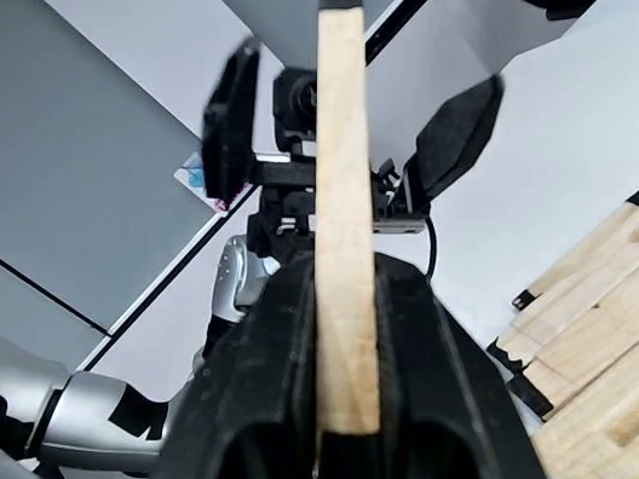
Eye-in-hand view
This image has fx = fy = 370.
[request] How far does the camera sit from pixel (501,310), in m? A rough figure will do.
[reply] 0.30 metres
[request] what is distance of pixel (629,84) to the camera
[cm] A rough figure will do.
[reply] 39 centimetres
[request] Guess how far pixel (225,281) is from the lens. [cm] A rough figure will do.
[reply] 31 centimetres
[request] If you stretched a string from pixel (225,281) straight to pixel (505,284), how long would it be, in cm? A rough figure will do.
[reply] 24 centimetres
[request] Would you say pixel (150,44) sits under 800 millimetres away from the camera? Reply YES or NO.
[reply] NO
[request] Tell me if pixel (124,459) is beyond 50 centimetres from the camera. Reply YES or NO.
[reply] NO
